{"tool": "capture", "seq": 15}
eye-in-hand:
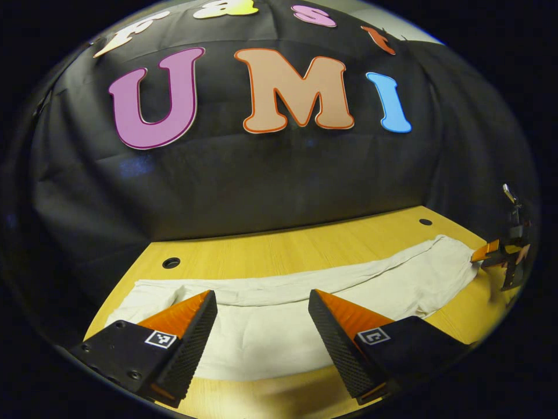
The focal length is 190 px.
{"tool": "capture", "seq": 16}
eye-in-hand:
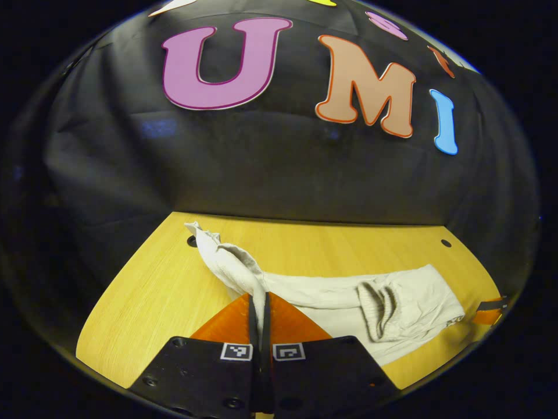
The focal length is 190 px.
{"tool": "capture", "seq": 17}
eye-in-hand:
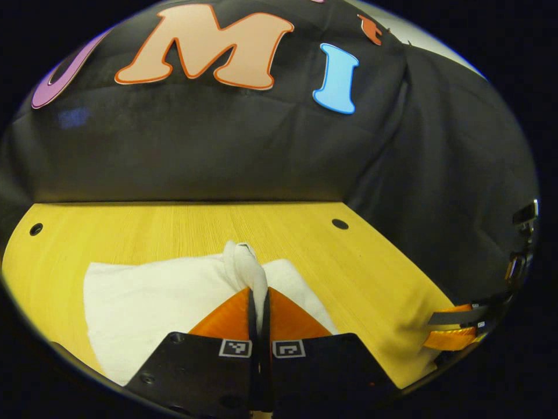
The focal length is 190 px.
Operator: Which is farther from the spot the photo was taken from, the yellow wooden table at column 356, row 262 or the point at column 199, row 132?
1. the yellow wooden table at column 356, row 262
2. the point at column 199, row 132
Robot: 1
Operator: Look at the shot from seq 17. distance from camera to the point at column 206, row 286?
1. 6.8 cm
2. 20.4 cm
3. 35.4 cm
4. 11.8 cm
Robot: 2
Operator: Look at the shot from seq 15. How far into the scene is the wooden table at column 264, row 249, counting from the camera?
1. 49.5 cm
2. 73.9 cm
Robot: 1
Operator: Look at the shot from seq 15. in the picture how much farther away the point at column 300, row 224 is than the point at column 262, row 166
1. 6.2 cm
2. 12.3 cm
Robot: 2
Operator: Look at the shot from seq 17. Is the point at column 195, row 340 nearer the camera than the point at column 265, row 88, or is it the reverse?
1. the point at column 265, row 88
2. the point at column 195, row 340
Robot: 2
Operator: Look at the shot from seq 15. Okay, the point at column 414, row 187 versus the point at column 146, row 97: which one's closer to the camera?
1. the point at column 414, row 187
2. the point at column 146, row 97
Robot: 2
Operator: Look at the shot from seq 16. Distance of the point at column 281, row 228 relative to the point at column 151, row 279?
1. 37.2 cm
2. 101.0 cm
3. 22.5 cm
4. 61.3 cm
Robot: 1
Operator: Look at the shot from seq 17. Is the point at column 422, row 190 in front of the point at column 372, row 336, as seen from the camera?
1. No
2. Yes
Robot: 1
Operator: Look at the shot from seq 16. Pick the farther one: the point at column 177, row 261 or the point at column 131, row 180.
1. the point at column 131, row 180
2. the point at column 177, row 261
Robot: 1
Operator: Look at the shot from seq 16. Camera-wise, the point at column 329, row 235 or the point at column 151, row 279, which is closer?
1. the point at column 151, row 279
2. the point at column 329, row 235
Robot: 1
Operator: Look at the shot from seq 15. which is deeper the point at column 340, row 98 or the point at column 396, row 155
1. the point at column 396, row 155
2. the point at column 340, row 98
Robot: 1
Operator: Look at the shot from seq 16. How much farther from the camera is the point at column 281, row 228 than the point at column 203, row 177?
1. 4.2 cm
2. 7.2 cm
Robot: 2
